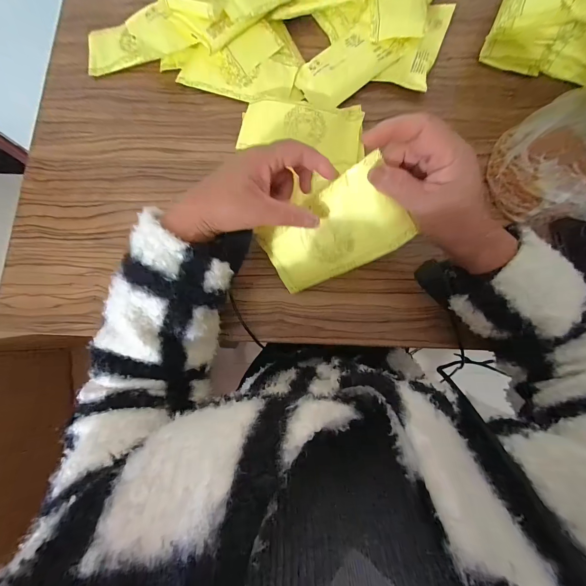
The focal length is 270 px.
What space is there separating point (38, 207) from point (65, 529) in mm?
431

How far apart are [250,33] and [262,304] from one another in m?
0.40

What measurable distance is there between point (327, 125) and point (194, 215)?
9.91 inches

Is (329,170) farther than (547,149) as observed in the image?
No

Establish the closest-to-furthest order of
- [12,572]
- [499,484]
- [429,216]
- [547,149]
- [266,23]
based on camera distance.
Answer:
[12,572] → [499,484] → [429,216] → [547,149] → [266,23]

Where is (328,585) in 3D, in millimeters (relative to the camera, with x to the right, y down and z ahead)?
(19, 157, 144)

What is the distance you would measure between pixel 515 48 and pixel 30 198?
0.73 meters

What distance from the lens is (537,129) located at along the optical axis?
340mm

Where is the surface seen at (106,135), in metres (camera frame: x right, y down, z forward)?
(-0.277, -0.234, 0.399)

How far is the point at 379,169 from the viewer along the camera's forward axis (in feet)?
0.73

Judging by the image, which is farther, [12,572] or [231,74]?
[231,74]

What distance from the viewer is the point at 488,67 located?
1.340 feet

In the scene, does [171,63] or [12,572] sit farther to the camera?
[171,63]

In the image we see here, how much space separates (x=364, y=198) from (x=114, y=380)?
0.969 feet

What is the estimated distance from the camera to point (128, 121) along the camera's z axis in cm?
40.7

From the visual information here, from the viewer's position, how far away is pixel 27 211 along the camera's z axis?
0.38m

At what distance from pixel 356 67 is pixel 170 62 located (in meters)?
0.29

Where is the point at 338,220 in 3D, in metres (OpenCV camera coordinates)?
(0.045, -0.072, 0.267)

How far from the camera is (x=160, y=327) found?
0.864ft

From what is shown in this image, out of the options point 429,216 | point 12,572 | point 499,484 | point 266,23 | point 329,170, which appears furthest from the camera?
point 266,23

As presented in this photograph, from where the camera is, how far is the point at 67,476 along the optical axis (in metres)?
0.21

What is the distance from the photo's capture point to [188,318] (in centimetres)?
26.2

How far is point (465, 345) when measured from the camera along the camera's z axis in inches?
13.14
